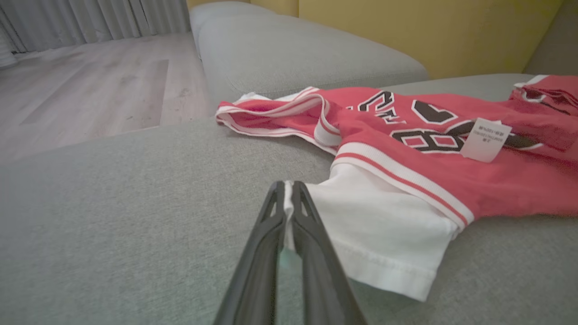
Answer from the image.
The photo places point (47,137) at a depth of 938 mm.
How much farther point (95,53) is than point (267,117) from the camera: 1818 mm.
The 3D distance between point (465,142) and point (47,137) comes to 1453 mm.
